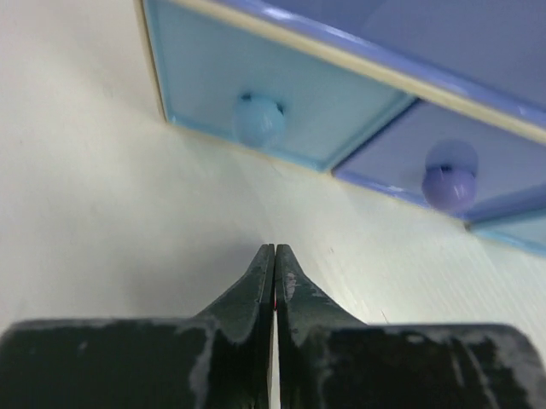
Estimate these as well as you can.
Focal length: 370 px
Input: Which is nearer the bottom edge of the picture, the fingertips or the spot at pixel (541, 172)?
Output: the fingertips
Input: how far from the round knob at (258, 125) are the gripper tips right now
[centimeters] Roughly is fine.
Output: 5 centimeters
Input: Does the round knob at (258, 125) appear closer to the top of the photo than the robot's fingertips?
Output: yes
